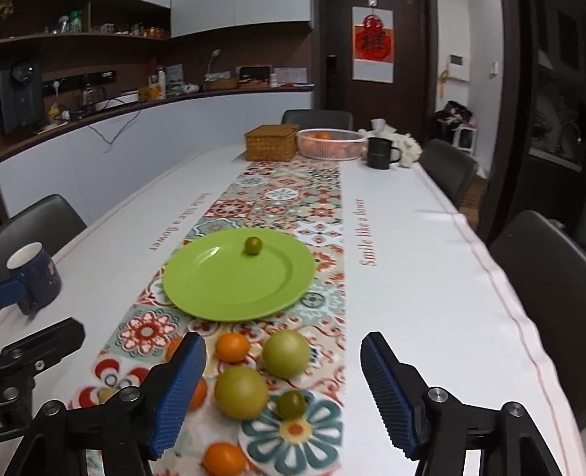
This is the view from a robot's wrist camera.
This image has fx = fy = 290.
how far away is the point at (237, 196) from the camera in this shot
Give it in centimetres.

Roughly 68.7 cm.

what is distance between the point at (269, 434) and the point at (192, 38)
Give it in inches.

Roughly 96.8 in.

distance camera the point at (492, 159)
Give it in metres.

Roughly 1.556 m.

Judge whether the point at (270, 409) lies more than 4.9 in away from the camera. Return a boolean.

True

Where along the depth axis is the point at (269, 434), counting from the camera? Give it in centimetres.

Roughly 21.5 cm.

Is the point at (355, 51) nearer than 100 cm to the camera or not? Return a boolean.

False

